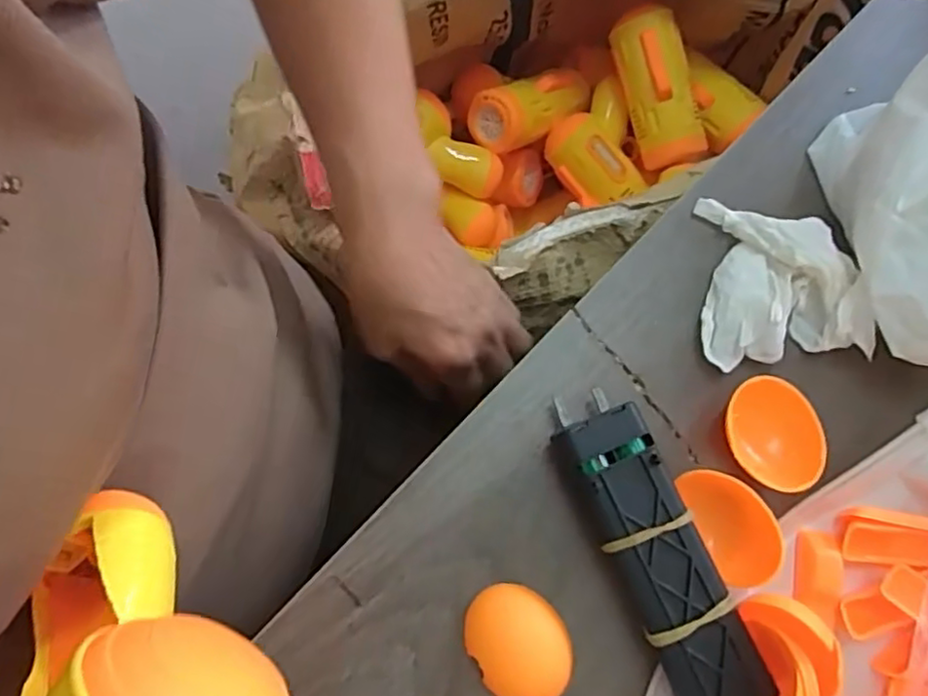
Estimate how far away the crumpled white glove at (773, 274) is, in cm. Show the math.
Endpoints: (700, 317), (873, 318)
True span ≈ 7.1 cm
Span in the image = √((873 − 700)² + (318 − 317)²) = 173 px
Focal length ≈ 660 px
Distance = focal length × true span / span in the image = 660 × 7.1 / 173 = 27.1 cm
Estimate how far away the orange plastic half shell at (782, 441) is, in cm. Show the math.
Endpoints: (777, 377), (778, 492)
True span ≈ 4.4 cm
Span in the image = √((778 − 777)² + (492 − 377)²) = 115 px
Distance = focal length × true span / span in the image = 660 × 4.4 / 115 = 25.3 cm
